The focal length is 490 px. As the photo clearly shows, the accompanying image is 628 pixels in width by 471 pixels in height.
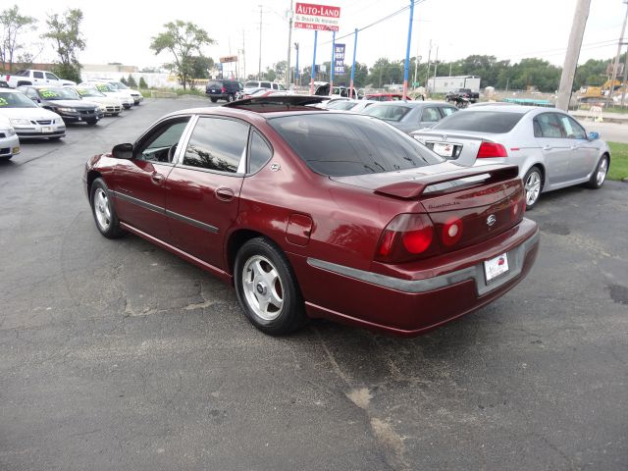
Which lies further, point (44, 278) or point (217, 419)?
point (44, 278)

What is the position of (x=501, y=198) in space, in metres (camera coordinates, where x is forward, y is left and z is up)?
(3.21, -1.23, 0.24)

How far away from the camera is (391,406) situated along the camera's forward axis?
8.97 ft

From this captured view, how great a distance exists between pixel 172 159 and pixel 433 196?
8.02ft

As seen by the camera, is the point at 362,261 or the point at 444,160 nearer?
the point at 362,261

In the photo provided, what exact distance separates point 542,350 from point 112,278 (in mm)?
3634

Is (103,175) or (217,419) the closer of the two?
(217,419)

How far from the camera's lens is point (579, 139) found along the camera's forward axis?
318 inches

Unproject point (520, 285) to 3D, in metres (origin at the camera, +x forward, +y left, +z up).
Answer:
(4.45, -1.87, -0.45)

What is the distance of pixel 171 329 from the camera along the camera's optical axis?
141 inches

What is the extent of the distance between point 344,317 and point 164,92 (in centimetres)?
5784

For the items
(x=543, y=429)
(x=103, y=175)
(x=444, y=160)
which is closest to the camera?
(x=543, y=429)

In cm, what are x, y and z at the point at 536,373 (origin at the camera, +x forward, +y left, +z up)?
(305, -138, -86)

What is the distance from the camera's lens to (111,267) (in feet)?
15.7

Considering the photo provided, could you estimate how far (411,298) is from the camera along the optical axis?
8.63 feet

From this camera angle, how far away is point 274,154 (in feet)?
10.9

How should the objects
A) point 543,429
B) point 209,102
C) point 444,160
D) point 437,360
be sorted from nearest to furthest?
point 543,429 → point 437,360 → point 444,160 → point 209,102

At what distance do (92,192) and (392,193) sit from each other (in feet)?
13.8

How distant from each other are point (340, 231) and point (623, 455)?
176 cm

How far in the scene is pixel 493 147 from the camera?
6.70m

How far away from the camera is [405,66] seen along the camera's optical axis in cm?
2403

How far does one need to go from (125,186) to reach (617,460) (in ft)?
14.6

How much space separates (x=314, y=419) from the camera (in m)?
2.62
